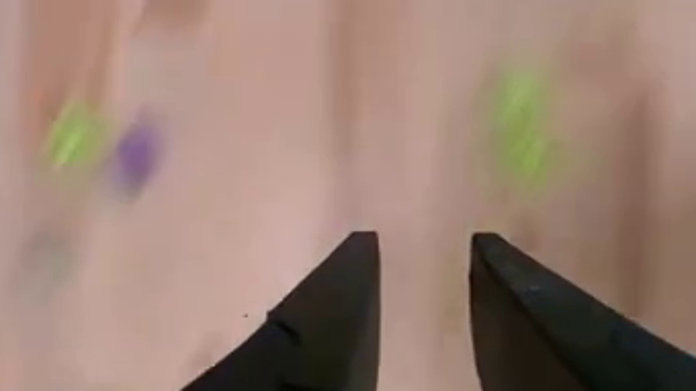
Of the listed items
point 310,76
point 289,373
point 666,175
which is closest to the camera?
point 289,373

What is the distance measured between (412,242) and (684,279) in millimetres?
100

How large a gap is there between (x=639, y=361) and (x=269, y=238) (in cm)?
20.8

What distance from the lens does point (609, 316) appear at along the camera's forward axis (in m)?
0.08

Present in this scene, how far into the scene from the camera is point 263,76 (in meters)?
0.27

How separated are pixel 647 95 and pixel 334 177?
0.401 ft

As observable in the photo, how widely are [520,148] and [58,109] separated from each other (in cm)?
19.1

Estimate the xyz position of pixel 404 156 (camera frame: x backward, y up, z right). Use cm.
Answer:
(-25.7, 1.5, 2.2)

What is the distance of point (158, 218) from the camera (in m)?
0.27

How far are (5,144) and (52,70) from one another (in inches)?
1.47

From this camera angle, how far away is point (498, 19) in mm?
252

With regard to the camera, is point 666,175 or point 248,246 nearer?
point 666,175

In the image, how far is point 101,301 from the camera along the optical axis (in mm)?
277

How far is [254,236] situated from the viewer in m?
0.27

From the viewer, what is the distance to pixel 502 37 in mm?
251

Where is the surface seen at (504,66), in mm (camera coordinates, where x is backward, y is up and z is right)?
(-251, 50, 60)

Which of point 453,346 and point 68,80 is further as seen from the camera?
point 68,80

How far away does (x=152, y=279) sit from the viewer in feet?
0.90

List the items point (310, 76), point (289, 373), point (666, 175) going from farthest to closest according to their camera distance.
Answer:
point (310, 76)
point (666, 175)
point (289, 373)

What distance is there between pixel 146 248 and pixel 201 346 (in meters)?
0.04

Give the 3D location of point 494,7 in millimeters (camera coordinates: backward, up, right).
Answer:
(-252, 73, 57)

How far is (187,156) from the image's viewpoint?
27.2 cm

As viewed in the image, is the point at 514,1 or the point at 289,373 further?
the point at 514,1
